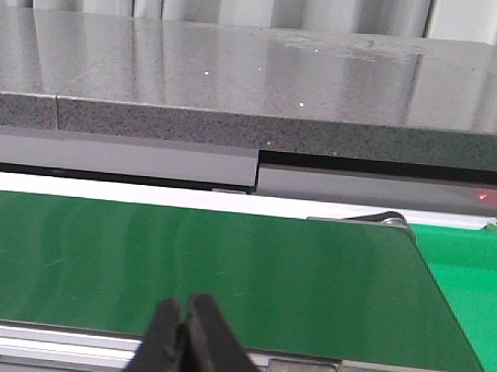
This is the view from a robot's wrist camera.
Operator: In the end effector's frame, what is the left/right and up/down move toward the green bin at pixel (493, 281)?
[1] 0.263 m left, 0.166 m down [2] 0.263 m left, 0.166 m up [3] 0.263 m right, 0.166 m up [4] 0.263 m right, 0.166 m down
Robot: [4] 0.263 m right, 0.166 m down
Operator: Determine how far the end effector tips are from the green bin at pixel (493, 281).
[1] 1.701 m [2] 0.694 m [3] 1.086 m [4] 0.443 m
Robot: [4] 0.443 m
